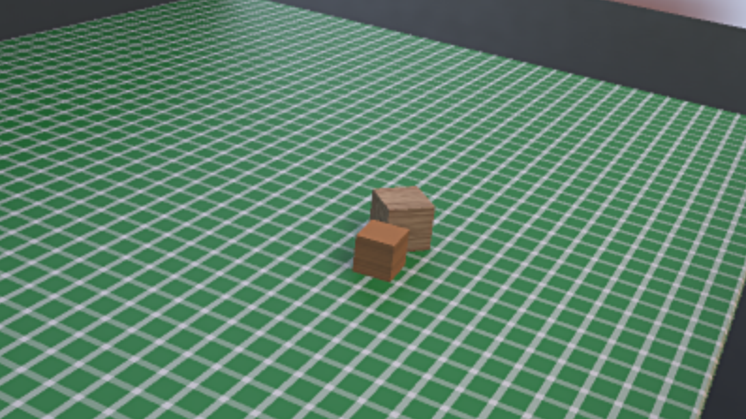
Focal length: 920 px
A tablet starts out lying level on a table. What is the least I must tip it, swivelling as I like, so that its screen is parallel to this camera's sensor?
64 degrees
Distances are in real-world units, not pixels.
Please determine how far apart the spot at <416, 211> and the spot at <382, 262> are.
6.1 cm
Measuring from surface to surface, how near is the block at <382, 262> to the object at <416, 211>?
0.7 cm
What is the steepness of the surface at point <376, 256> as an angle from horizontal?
90 degrees
